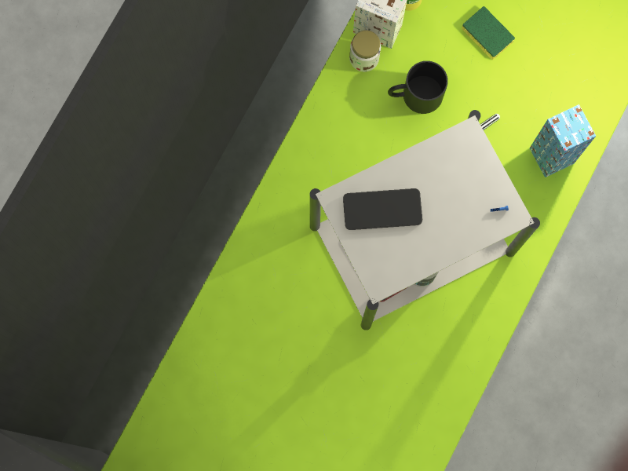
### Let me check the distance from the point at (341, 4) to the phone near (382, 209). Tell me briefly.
Around 4.6 ft.

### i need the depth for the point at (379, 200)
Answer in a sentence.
The camera is 8.0 ft from the point at (379, 200).

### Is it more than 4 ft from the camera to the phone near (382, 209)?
yes

